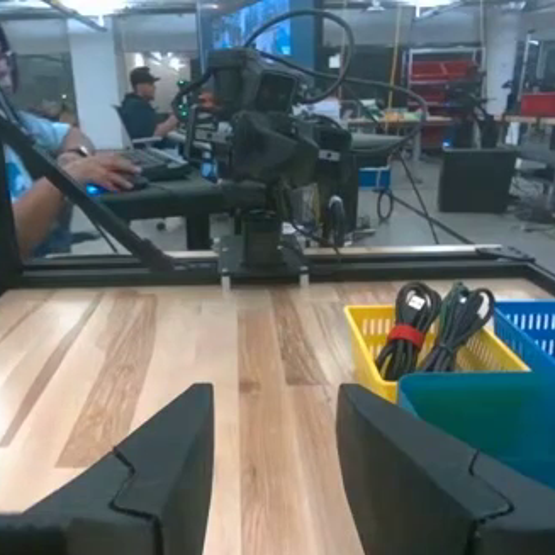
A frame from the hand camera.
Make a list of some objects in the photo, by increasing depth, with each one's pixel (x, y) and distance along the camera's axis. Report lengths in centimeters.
- black cable bundle: [464, 313]; 46.3 cm
- black cable bundle: [416, 304]; 50.3 cm
- yellow plastic basket: [370, 326]; 52.4 cm

